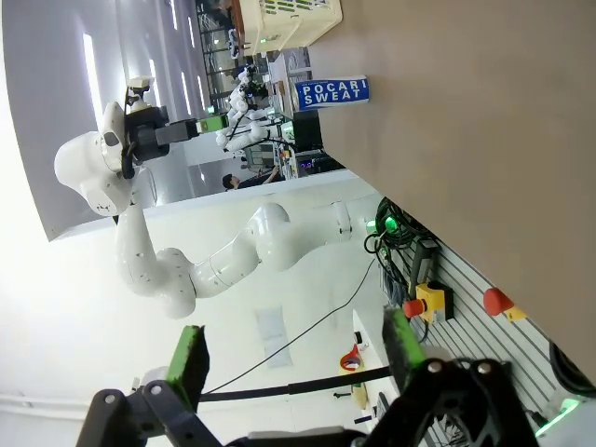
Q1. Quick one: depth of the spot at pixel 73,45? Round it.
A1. 79 inches.

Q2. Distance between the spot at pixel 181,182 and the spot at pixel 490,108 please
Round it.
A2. 186 inches.

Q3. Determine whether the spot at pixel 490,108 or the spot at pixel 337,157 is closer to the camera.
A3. The spot at pixel 490,108.

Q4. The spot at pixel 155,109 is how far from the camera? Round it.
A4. 20 inches.

